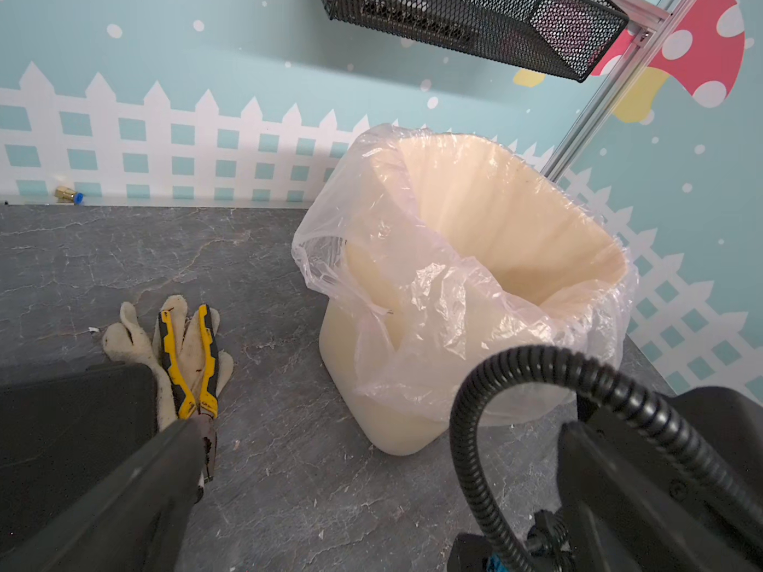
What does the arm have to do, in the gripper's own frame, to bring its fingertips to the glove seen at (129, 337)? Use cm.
Left 25.2 cm; down 16.9 cm; forward 22.8 cm
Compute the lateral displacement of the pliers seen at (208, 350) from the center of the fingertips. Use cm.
Left 18.1 cm
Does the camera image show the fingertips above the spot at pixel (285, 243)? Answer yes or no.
No
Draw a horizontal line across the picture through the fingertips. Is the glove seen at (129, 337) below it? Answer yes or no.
No
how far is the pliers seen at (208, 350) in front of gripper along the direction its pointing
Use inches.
9.4 in
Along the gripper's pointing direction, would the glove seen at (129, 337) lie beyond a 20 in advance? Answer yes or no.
No
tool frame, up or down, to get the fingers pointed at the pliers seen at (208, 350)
Down
